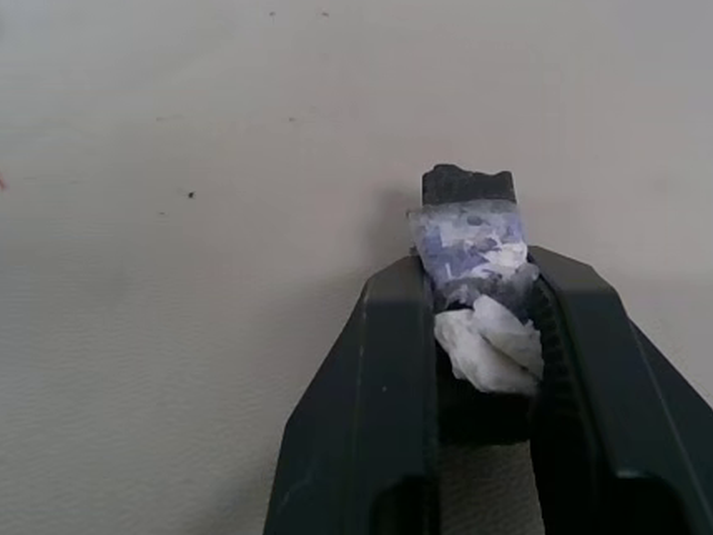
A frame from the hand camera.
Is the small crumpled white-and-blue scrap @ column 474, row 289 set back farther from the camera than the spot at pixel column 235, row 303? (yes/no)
no
